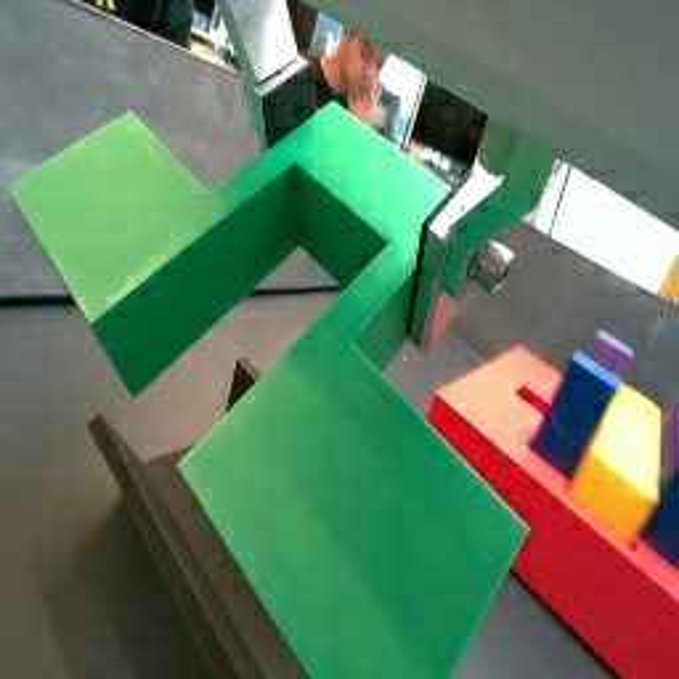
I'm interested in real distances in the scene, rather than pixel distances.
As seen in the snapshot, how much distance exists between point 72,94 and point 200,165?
0.381 feet

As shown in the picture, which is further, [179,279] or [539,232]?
[539,232]

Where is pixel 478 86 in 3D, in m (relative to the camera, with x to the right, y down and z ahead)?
(0.025, -0.032, 0.070)

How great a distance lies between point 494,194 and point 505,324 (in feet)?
1.66

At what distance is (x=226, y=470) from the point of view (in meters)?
0.09

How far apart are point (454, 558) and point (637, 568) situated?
0.22m

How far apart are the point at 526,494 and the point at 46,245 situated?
273mm

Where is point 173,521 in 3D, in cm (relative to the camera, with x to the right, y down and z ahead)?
(-7.7, 6.6, 19.9)

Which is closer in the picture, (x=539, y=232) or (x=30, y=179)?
(x=30, y=179)

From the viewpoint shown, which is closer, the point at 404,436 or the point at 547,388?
the point at 404,436

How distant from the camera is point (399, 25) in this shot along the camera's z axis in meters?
0.08

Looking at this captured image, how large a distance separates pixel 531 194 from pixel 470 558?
0.199 feet

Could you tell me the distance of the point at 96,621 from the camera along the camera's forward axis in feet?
0.54

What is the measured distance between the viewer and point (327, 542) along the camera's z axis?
3.31 inches

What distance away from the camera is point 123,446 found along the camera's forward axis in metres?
0.19

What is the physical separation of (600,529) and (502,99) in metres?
0.25

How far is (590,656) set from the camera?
24.9 cm

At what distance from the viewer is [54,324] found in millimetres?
286

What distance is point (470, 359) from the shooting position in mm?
554

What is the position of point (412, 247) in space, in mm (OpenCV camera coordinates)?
(24, -20, 123)

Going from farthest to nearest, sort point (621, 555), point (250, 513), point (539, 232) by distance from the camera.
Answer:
point (539, 232)
point (621, 555)
point (250, 513)

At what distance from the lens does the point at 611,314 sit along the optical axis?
0.49 m

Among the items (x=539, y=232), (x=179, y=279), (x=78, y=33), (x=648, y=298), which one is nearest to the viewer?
(x=179, y=279)
